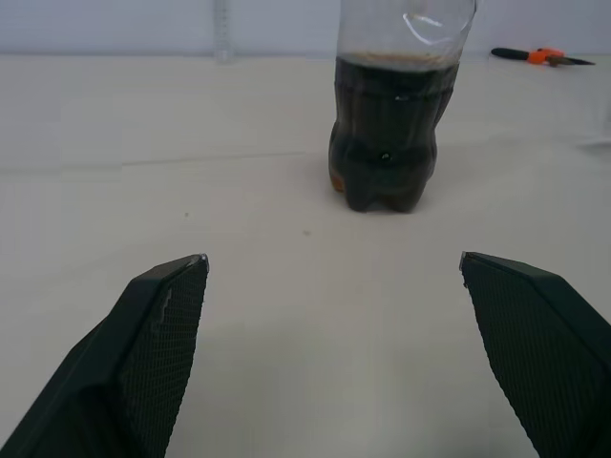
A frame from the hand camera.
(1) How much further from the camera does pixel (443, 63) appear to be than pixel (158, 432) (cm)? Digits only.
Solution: 11.5
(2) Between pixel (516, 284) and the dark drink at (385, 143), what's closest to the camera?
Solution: pixel (516, 284)
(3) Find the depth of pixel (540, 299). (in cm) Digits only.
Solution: 7.0
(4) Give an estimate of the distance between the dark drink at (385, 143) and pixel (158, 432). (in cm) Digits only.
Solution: 17.2
